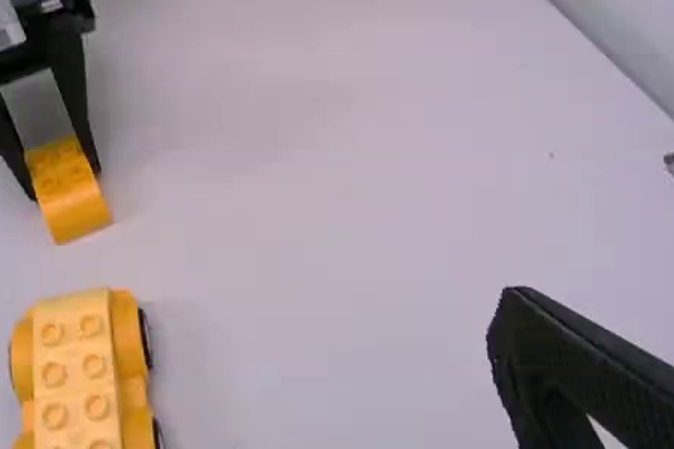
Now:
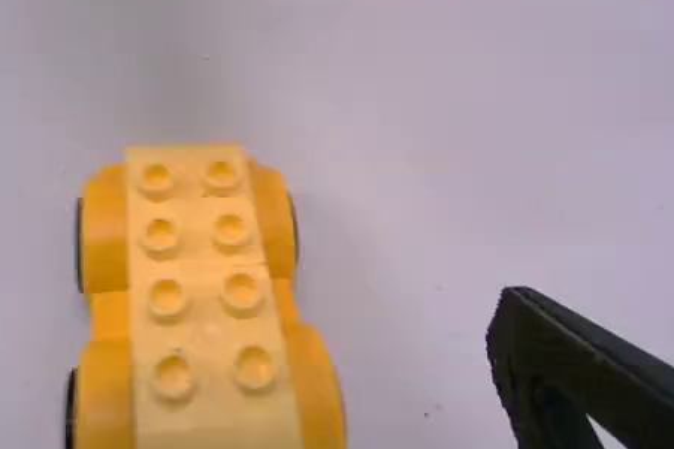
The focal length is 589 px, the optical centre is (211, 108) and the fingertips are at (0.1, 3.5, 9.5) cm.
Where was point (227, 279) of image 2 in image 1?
[88, 398]
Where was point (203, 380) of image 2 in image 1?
out of view
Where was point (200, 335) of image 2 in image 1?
[71, 435]
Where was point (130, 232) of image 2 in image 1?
[35, 370]
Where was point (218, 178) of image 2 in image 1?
[87, 328]
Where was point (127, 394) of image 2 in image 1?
out of view
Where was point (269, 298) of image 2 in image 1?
[113, 405]
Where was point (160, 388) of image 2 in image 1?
out of view
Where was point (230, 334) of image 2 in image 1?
[88, 433]
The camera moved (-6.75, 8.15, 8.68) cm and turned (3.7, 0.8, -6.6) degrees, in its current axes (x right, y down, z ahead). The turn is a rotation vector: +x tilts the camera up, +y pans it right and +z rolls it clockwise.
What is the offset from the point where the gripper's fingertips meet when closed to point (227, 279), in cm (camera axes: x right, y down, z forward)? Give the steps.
Match in image 1: (88, 398)
Lens distortion: small
Without the rotation = (88, 398) rotated by (-3.7, -0.8, 6.6) degrees = (39, 430)
Parallax in x = 39 − 227 = -188 px
Pixels from centre = 39 − 211 = -172 px
Depth = (focal length × move right − pixels from centre × move ahead) / parallax = (589 × (-6.75) − (-172) × 8.68) / (-188) = (-3975.75 − (-1492.96)) / (-188) = -2482.79 / (-188) = 13.2 cm
Right of the camera = (x − centre x) × depth / focal length = (227 − 211) × 13.2 / 589 = 0.4 cm
Down from the camera = (y − centre y) × depth / focal length = (279 − 108) × 13.2 / 589 = 3.8 cm
From the fingertips = (right, down, depth) − fingertips = (0.4, 3.8, 13.2) − (0.1, 3.5, 9.5) = (0.3, 0.3, 3.7) cm
Between the fingers? no
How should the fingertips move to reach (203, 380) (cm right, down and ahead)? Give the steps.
Match in image 1: out of view, so can't triangulate
Depth ≈ 11.5 cm
Right of the camera = (x − centre x) × depth / focal length = (203 − 211) × 11.5 / 589 = -0.2 cm
Down from the camera = (y − centre y) × depth / focal length = (380 − 108) × 11.5 / 589 = 5.3 cm
From the fingertips = (right, down, depth) − fingertips = (-0.2, 5.3, 11.5) − (0.1, 3.5, 9.5) = (-0.3, 1.8, 2.0) cm
Between the fingers? no
